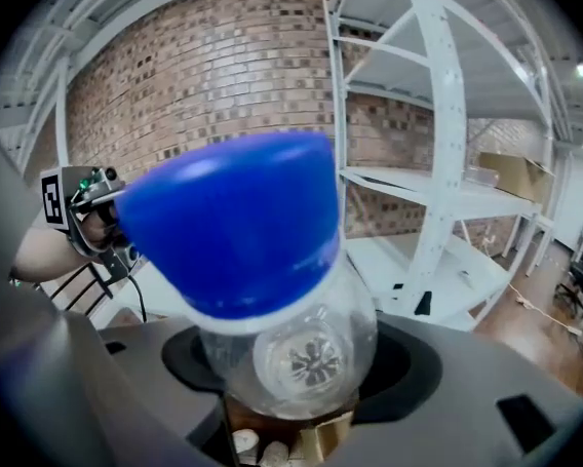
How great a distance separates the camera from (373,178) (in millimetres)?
437

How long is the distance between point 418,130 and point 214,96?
1.121m

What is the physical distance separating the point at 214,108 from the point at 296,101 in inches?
16.02

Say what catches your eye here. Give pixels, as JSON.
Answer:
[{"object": "blue-capped bottle", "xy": [275, 308]}]

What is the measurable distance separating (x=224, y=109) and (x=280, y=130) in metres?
0.307

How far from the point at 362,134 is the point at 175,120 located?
39.33 inches

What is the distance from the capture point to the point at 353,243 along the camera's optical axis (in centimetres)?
86.5

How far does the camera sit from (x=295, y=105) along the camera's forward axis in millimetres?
604

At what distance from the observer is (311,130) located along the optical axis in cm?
66.0

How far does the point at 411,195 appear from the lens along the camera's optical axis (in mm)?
253

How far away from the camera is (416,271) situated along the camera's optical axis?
252 millimetres

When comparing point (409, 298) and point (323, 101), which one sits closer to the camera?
point (409, 298)

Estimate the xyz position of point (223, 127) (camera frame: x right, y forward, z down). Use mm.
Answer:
(-342, 641, -521)

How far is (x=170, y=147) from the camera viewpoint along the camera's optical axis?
2.170ft

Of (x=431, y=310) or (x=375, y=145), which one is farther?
(x=375, y=145)

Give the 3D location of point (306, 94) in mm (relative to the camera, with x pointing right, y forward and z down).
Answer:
(67, 580, -657)

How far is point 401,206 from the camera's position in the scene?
32.95 inches

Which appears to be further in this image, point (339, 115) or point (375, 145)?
point (375, 145)
